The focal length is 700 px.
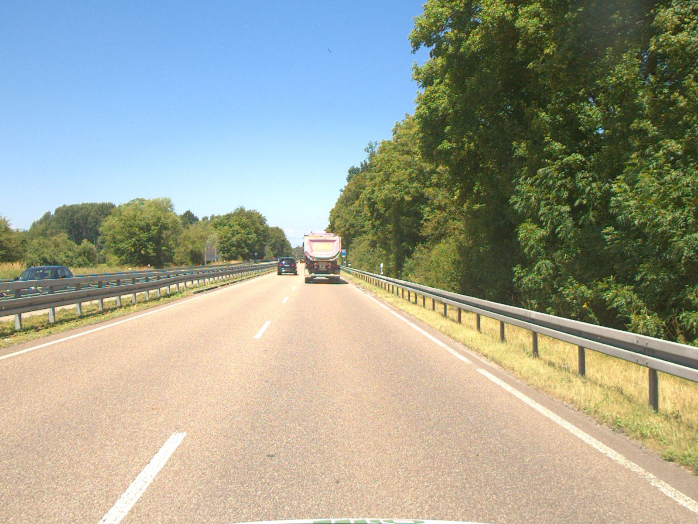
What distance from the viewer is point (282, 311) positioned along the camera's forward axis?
21.4m

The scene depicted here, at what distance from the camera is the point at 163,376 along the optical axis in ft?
30.9

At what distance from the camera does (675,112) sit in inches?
507

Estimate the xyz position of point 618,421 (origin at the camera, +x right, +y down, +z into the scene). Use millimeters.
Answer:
(2577, 1452, 6815)

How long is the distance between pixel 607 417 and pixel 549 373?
2.36 m

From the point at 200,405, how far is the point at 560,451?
12.0 feet

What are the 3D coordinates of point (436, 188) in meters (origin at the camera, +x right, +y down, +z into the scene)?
(5.78, -4.64, 46.82)

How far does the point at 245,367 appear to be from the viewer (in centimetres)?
1032

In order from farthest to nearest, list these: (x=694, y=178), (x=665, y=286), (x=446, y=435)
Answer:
(x=665, y=286), (x=694, y=178), (x=446, y=435)

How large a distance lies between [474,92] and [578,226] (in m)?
4.81

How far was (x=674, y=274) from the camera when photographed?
1221cm

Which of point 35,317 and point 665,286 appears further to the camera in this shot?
point 35,317

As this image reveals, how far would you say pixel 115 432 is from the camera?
6314mm

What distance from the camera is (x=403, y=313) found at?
835 inches

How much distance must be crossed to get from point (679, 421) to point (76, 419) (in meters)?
5.80

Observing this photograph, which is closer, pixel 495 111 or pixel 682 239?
pixel 682 239

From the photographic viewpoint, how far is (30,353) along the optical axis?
11.5 m

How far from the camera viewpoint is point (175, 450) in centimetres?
580

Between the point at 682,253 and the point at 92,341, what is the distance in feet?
34.8

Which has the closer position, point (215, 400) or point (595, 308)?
point (215, 400)

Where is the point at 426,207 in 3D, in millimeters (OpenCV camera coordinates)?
(5193, -3452, 47074)

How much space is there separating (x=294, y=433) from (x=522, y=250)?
14.8m

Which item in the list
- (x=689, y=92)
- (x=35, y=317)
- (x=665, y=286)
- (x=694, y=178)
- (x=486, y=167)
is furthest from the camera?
(x=486, y=167)
